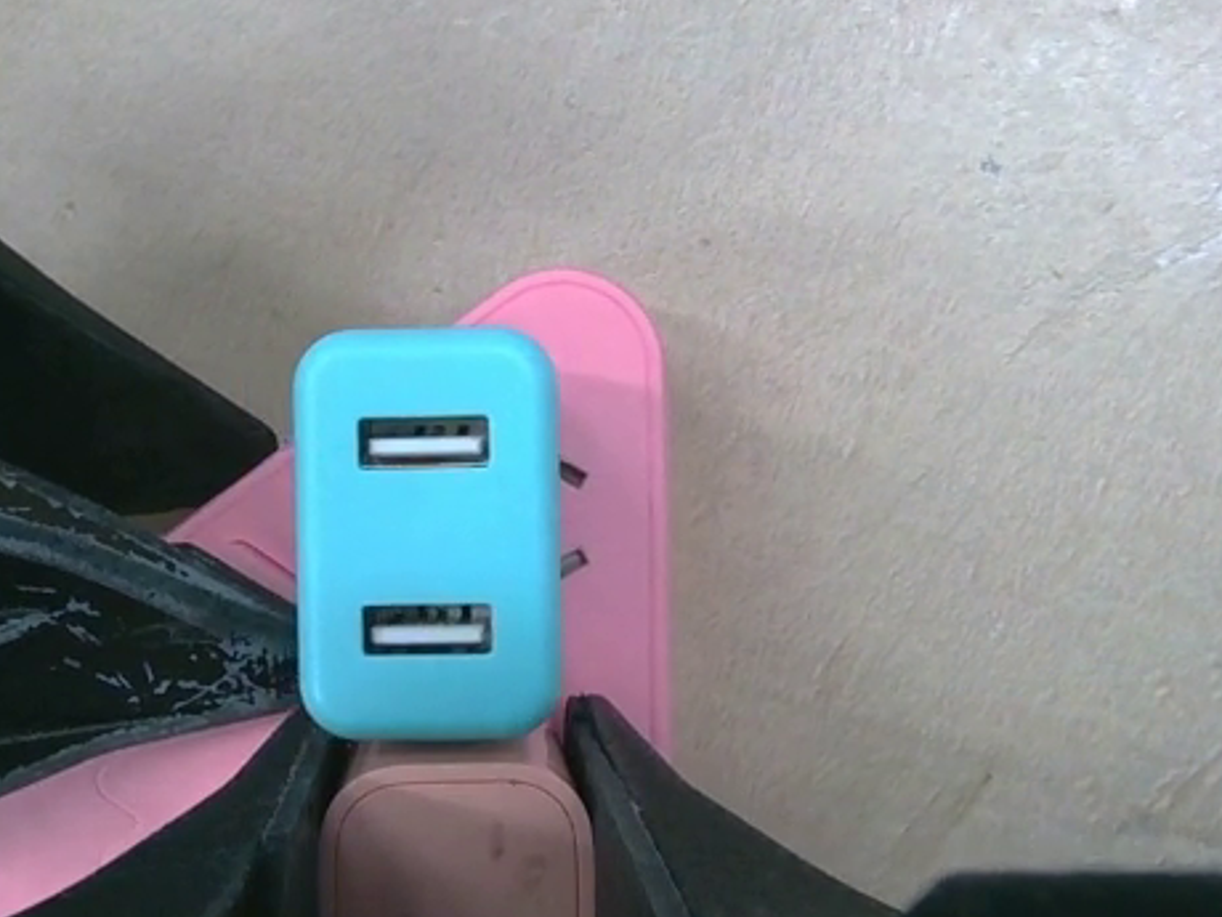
If the teal two-port plug had to be moved to sit on the centre marker, should it go right or left? right
Turning the image 90 degrees clockwise, in which half would the teal two-port plug land, top or bottom? top
